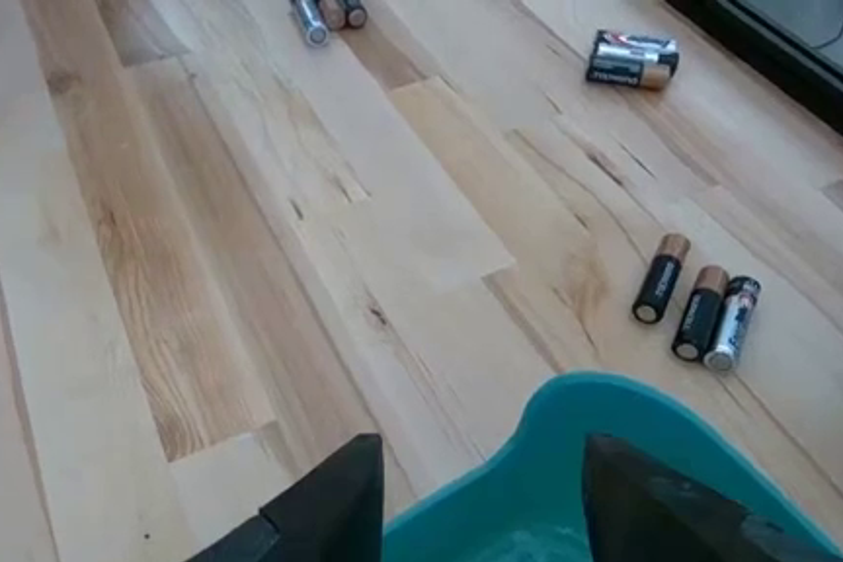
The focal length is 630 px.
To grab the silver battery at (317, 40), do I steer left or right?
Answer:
left
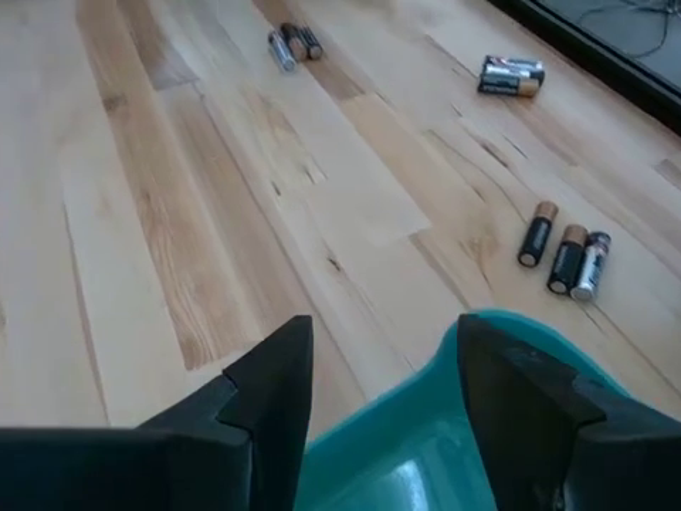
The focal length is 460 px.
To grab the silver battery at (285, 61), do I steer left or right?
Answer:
left
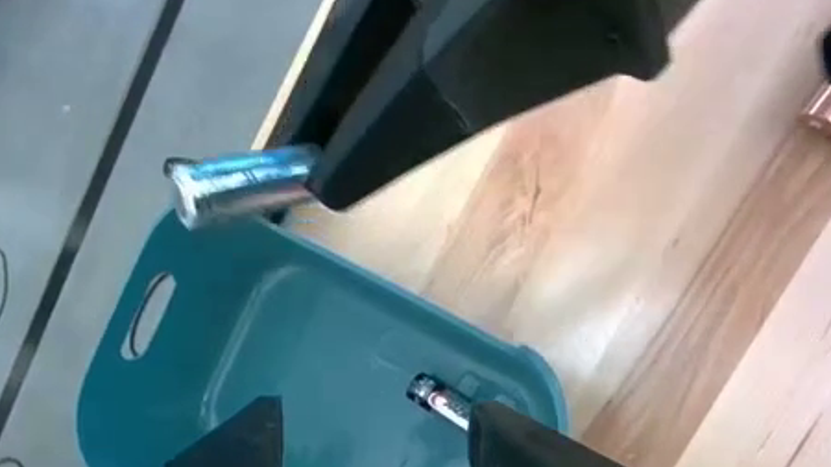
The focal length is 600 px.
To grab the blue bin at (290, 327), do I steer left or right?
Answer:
left
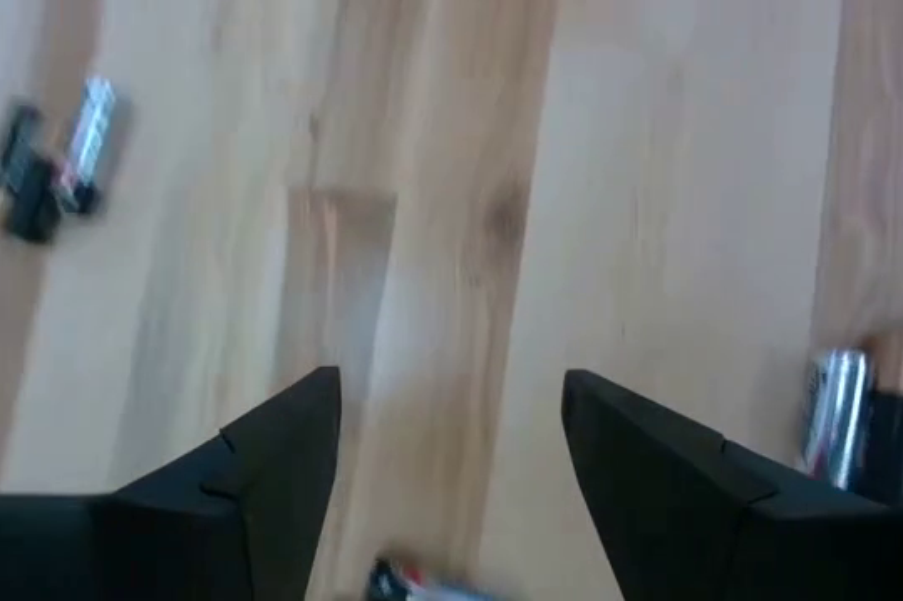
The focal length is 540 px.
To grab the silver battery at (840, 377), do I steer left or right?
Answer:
right
